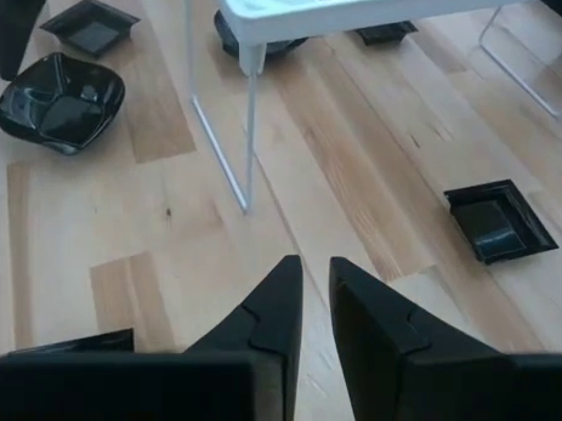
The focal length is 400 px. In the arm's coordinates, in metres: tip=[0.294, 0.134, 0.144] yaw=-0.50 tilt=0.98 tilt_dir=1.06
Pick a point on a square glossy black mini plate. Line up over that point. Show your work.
Square glossy black mini plate: at (503, 228)
Going straight down, the gripper lands at: (294, 385)
Gap right in the image ≈ 0.157 m
Gap up in the image ≈ 0.107 m
Image right, in the arm's axes = (cos(yaw), sin(yaw)) = (cos(-0.50), sin(-0.50)) = (0.878, -0.479)
Image up, in the arm's axes = (-sin(yaw), cos(yaw)) = (0.479, 0.878)
Move = gap right × image right + gap up × image up = 0.157 × (0.878, -0.479) + 0.107 × (0.479, 0.878) = (0.189, 0.019) m
Target = tip + move = (0.294, 0.134) + (0.189, 0.019) = (0.483, 0.153) m
Length of the move = √(0.189² + 0.019²) = 0.190 m
Lined up before moving (within 0.02 m)? 0.190 ≥ 0.02, so no
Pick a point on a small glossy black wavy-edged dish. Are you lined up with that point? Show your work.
Small glossy black wavy-edged dish: at (57, 106)
Going straight down, the gripper lands at: (294, 385)
Gap right in the image ≈ -0.180 m
Gap up in the image ≈ 0.189 m
Image right, in the arm's axes = (cos(yaw), sin(yaw)) = (cos(-0.50), sin(-0.50)) = (0.878, -0.479)
Image up, in the arm's axes = (-sin(yaw), cos(yaw)) = (0.479, 0.878)
Move = gap right × image right + gap up × image up = -0.180 × (0.878, -0.479) + 0.189 × (0.479, 0.878) = (-0.068, 0.252) m
Target = tip + move = (0.294, 0.134) + (-0.068, 0.252) = (0.226, 0.386) m
Length of the move = √((-0.068)² + 0.252²) = 0.261 m
Lined up (within 0.02 m)? 0.261 ≥ 0.02, so no
